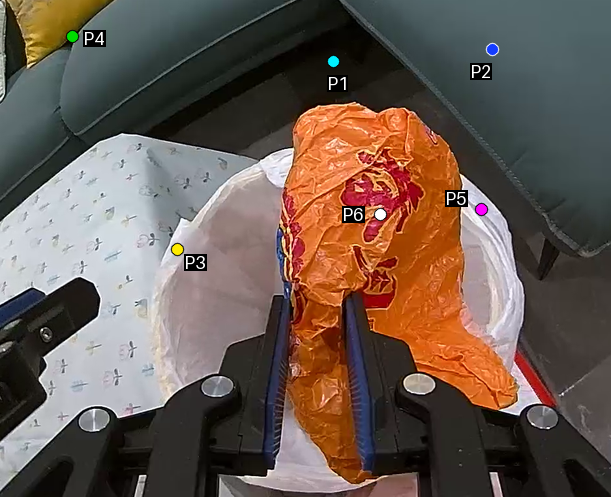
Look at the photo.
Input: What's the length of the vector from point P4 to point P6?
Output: Just about 1261 millimeters.
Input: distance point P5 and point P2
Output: Straight line: 305 millimeters.
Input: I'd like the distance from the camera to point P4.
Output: Depth: 951 millimeters.
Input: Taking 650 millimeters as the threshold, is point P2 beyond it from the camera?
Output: no
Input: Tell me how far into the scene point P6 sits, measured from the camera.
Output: Its depth is about 129 millimeters.
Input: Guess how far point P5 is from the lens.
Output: Its depth is about 251 millimeters.
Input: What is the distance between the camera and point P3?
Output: I'd estimate 315 millimeters.
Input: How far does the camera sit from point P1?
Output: The camera is 1080 millimeters from point P1.
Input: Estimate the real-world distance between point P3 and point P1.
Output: I get 952 millimeters.
